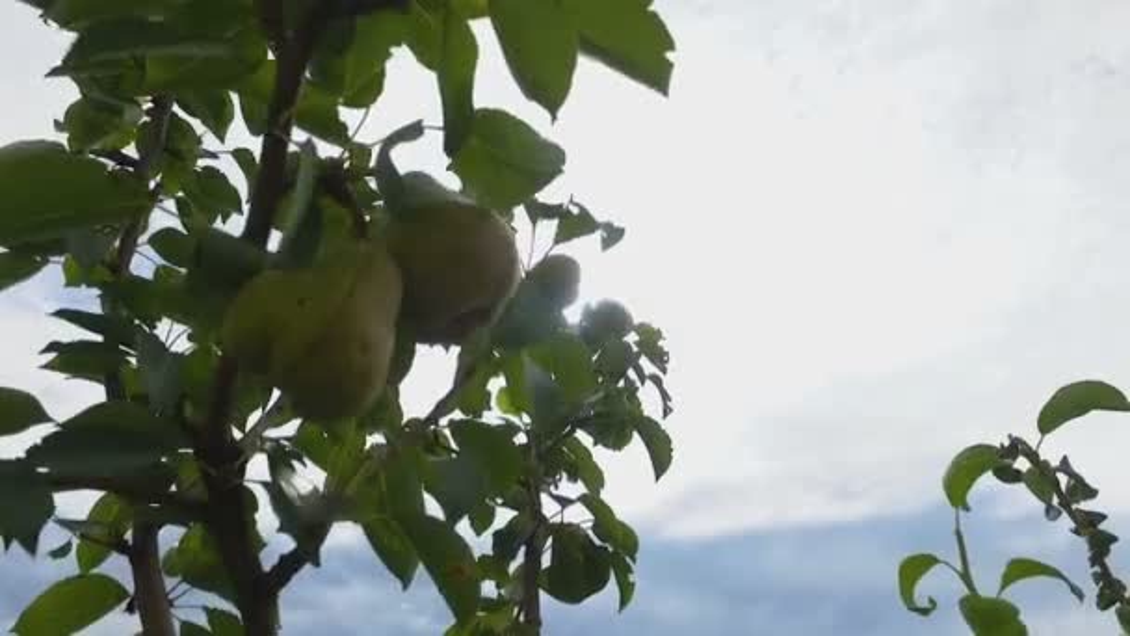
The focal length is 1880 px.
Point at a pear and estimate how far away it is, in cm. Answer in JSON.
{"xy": [322, 330], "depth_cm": 74.7}
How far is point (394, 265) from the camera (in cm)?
75.7
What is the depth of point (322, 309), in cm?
74.6
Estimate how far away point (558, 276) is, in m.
0.887
